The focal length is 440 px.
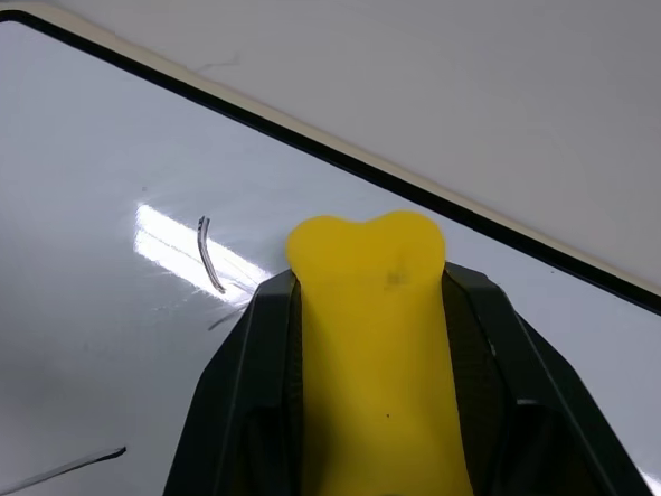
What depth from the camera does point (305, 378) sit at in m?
0.088

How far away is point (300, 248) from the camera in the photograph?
0.096 m

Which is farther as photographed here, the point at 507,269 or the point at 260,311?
the point at 507,269

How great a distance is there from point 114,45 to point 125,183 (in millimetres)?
48

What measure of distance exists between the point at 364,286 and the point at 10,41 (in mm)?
136

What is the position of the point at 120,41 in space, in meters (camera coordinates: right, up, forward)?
(-0.066, 0.065, 0.136)

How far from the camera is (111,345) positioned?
0.110 m

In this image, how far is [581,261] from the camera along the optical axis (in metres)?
0.113

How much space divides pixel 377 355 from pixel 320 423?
1.7 cm

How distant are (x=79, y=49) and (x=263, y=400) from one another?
12.8 centimetres

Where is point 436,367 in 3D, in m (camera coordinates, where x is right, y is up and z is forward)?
(0.021, -0.023, 0.086)

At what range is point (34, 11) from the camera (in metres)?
0.139

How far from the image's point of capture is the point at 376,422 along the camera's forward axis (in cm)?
8.2

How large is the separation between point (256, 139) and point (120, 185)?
1.58 inches

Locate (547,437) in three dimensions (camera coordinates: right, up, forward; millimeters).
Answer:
(31, -27, 64)

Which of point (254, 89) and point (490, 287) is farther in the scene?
point (254, 89)

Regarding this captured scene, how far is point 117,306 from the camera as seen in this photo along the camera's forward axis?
113 mm

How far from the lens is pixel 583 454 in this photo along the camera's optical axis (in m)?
0.058

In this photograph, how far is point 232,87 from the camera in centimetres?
13.1

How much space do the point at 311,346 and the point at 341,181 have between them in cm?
4.9

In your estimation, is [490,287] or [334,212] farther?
[334,212]
